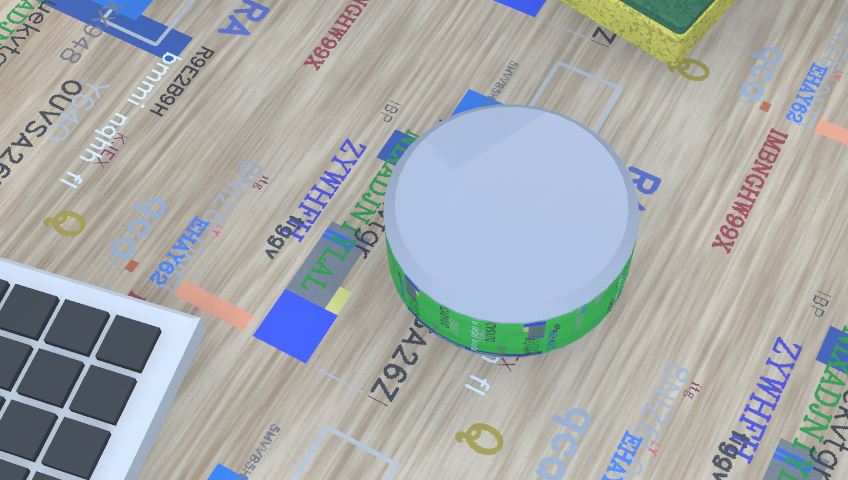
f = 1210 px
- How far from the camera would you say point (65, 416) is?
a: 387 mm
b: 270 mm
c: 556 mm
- a
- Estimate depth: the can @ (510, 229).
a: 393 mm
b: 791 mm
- a
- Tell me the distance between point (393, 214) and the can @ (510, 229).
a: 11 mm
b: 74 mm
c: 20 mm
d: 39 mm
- d
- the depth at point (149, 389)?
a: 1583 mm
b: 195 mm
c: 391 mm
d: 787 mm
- c
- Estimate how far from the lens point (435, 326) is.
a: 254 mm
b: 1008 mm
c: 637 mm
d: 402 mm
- d
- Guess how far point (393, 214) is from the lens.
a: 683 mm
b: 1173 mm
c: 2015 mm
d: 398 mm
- d
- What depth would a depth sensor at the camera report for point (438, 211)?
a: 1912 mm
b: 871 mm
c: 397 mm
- c
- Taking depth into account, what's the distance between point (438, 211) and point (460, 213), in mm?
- 7 mm
